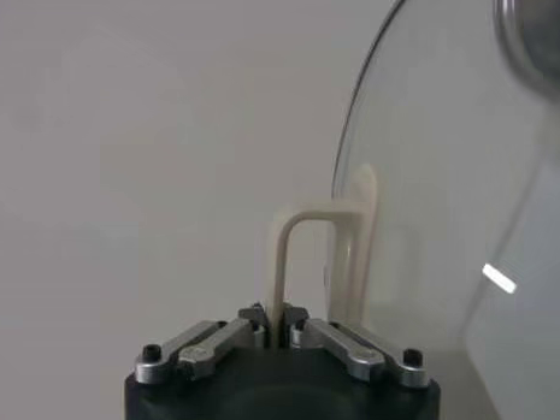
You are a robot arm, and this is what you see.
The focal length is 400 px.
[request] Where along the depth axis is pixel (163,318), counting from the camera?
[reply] It's about 675 mm away.
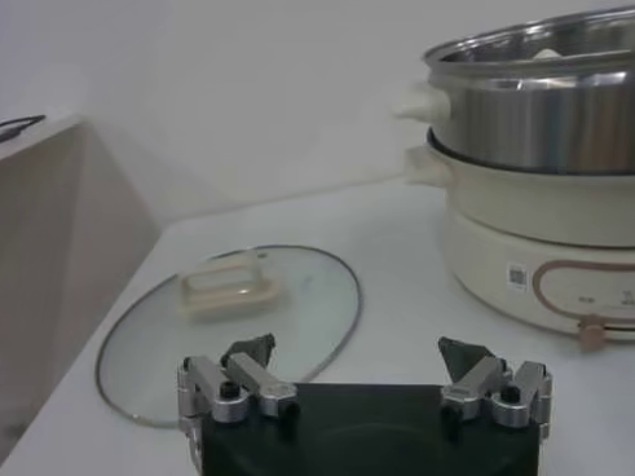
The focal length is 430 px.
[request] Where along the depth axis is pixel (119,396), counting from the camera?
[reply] It's about 397 mm away.
